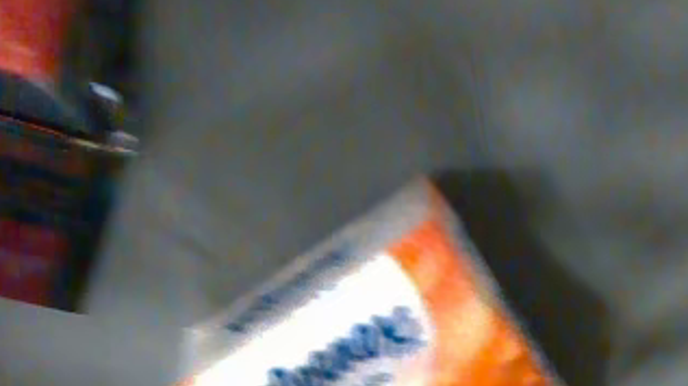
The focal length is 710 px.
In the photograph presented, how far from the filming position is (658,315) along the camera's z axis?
13.9 centimetres

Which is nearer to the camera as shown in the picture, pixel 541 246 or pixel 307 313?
pixel 307 313

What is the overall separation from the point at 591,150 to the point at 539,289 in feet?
0.098

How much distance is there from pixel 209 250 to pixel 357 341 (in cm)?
3.9

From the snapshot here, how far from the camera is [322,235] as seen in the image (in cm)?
13.5

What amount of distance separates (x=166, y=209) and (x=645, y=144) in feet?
0.295

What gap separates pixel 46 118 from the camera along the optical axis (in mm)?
123

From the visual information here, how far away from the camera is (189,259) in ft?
0.449

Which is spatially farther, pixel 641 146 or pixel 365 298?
pixel 641 146

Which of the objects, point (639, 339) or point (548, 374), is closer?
point (548, 374)

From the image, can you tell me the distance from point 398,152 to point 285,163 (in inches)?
0.80

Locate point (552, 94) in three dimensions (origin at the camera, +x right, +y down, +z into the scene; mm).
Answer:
(38, -18, 127)

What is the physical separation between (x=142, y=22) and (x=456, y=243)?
0.207ft

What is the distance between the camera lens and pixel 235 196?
134 mm

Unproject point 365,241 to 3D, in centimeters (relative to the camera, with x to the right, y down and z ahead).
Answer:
(0.4, 0.8, 11.3)

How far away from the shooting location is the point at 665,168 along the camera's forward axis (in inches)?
5.13

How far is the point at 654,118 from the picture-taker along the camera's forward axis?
12.8 cm

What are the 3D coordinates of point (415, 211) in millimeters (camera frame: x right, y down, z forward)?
(12, 3, 113)

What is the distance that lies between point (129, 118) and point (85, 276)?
0.028m

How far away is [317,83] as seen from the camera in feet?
0.421

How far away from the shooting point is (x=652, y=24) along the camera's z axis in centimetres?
12.3
